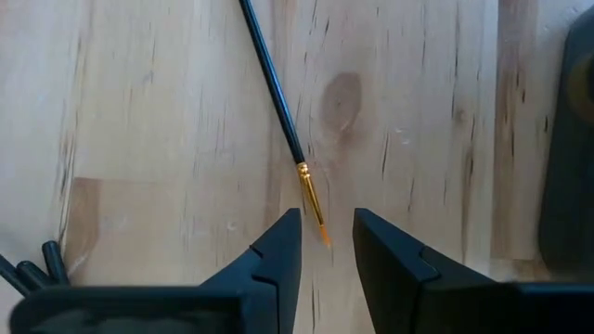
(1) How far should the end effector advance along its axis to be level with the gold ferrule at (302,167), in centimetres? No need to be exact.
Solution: 2 cm
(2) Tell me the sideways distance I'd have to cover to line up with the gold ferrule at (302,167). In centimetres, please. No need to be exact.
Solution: 1 cm to the left
